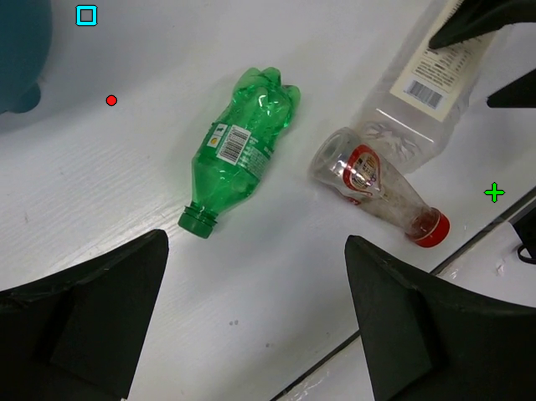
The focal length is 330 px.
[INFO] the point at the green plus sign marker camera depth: 38.0 centimetres
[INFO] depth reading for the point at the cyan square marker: 31.5 centimetres
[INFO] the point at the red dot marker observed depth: 31.2 centimetres
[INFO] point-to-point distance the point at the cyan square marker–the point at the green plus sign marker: 47.7 centimetres
